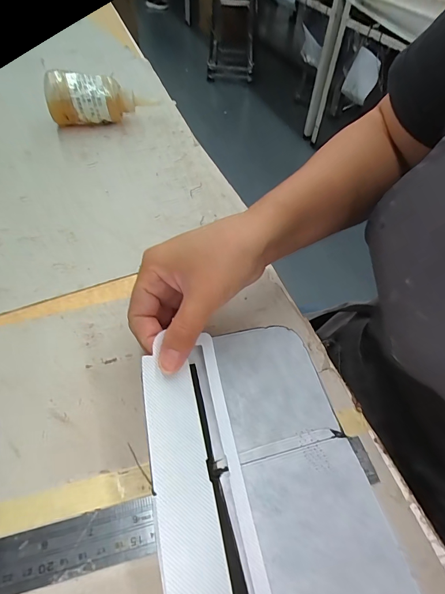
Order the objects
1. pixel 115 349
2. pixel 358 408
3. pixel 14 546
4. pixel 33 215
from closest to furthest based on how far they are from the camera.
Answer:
pixel 14 546
pixel 358 408
pixel 115 349
pixel 33 215

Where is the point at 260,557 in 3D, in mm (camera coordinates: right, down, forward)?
(22, 147, 195)

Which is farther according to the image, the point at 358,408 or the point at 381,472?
the point at 358,408

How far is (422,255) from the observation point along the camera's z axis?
0.721 feet

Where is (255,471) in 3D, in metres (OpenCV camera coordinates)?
(0.021, 0.112, 0.221)

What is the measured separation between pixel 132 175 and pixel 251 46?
2.195 m

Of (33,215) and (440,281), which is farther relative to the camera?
(33,215)

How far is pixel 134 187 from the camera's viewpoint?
39.6cm

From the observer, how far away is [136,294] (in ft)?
0.756

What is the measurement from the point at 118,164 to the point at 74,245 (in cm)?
14.1

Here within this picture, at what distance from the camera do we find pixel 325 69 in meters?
1.510

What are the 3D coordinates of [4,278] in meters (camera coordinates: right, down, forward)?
(-0.200, -0.017, 0.316)

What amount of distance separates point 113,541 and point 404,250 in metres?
0.258

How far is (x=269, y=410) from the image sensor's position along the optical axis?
0.810 ft

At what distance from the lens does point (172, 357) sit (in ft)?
0.697

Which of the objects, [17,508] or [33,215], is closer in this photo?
[17,508]

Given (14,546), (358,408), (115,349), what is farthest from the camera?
(115,349)

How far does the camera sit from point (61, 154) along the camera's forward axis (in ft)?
1.423

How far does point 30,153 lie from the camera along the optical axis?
0.446m

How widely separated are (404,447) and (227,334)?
0.540 feet

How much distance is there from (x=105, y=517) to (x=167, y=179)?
0.343 m

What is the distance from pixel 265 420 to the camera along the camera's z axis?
0.243 metres

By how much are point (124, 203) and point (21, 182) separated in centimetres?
13.6
